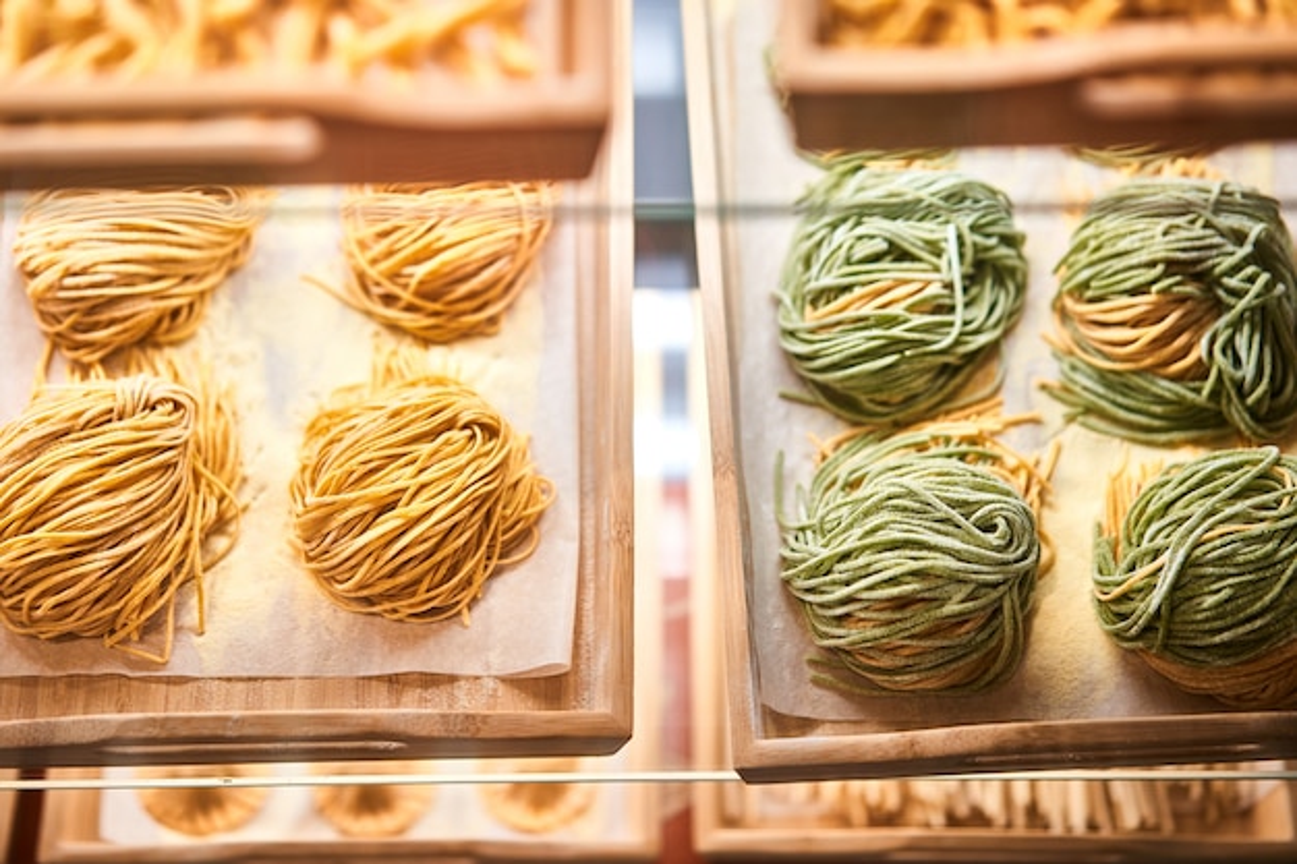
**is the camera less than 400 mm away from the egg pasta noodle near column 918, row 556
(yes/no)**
No

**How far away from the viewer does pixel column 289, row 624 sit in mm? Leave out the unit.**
796

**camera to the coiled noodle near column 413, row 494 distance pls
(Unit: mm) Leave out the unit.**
790

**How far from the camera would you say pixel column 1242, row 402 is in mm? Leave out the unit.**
825

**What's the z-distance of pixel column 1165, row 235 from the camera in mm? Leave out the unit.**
840

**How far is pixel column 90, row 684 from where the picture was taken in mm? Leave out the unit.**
783

